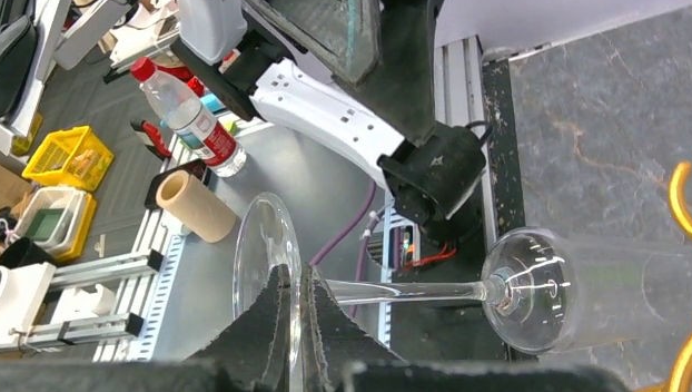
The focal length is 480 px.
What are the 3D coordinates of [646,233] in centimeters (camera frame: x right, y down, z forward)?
(27.5, 3.5, 46.5)

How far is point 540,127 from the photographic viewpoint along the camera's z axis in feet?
1.915

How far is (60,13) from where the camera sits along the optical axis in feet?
1.360

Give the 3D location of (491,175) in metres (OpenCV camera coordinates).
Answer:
(0.167, -0.023, 0.577)

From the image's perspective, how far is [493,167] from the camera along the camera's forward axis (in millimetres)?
582

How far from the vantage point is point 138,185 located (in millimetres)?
2462

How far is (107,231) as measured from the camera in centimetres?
236.2

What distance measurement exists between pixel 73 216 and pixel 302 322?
2710 millimetres

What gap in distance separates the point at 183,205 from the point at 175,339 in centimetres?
18.6

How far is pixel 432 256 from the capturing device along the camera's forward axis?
0.530 meters

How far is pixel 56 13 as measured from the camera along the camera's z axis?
41.5 centimetres

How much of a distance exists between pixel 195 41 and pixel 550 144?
0.409 m

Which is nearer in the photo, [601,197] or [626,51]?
[601,197]

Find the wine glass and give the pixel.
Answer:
(544, 301)

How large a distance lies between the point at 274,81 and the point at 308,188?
196 mm

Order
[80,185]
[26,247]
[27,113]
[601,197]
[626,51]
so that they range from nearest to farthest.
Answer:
[27,113], [601,197], [626,51], [26,247], [80,185]

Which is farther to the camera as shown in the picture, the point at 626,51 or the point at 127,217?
the point at 127,217

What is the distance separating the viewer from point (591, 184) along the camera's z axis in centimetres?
51.6
